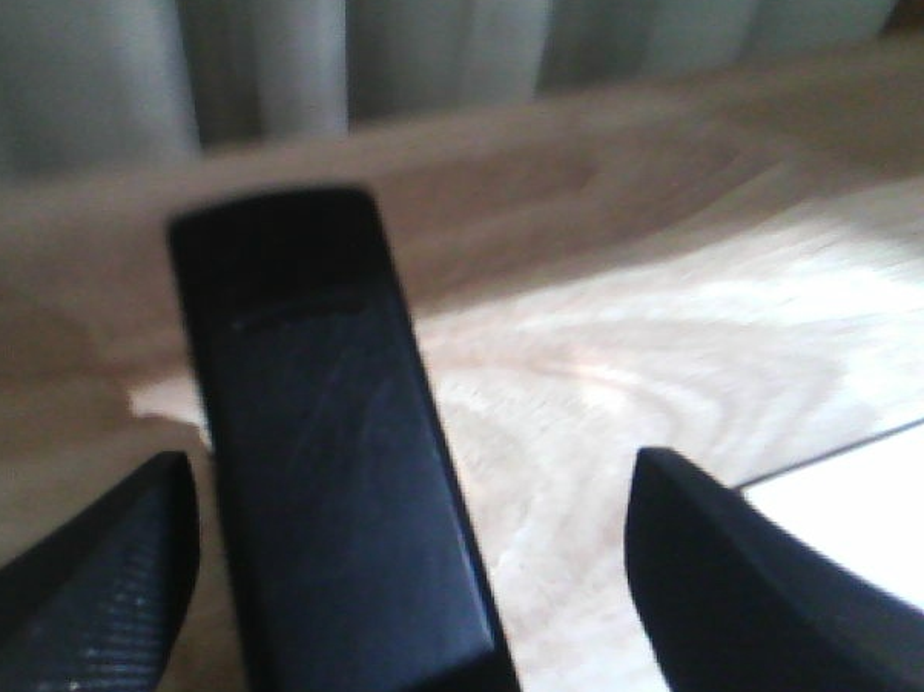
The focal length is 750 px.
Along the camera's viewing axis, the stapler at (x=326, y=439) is 13 cm out.
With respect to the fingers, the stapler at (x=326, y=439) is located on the left.
